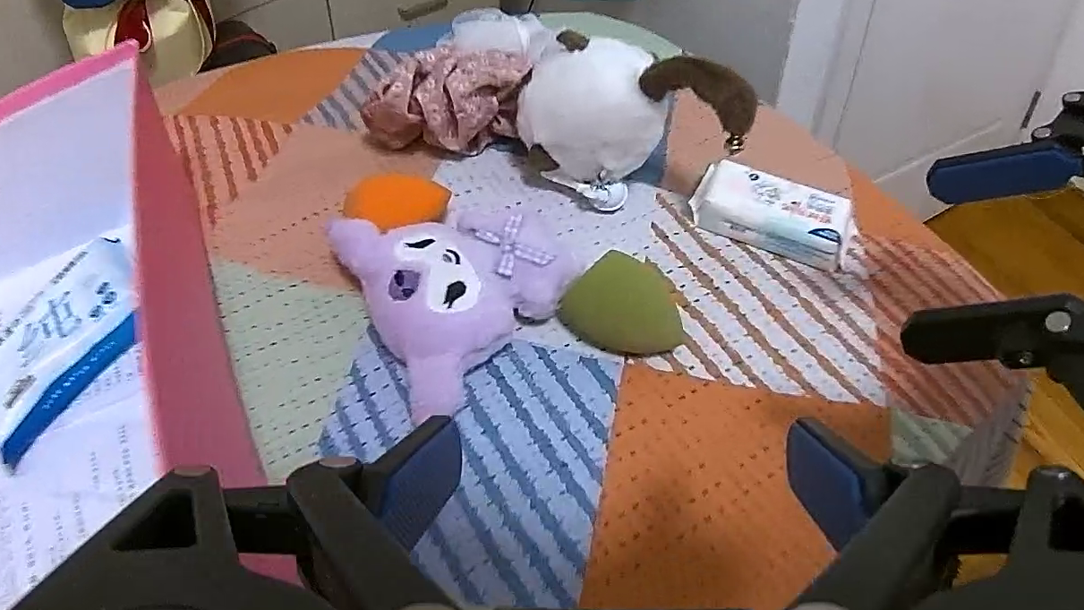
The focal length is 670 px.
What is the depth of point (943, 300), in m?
0.331
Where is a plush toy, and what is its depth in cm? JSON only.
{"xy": [444, 290], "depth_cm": 26.5}
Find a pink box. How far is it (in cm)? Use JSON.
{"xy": [72, 157], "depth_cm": 26.3}
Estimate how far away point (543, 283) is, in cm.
28.8
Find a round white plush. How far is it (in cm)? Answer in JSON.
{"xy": [589, 113], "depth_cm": 31.2}
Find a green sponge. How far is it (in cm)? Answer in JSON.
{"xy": [618, 306], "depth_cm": 28.2}
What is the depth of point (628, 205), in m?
0.361
